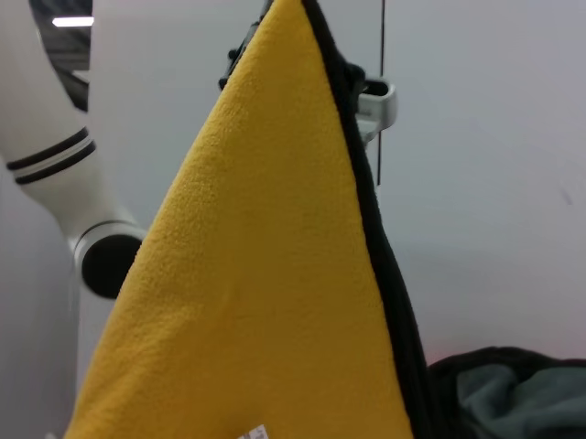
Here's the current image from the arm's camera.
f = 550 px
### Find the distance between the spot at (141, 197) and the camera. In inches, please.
About 26.0 inches

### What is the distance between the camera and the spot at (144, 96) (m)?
About 0.681 metres

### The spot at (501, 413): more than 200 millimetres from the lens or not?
Yes

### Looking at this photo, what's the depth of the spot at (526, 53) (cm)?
About 66.6 centimetres

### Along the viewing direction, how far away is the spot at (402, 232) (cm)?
About 64.5 centimetres

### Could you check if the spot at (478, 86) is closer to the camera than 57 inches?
Yes

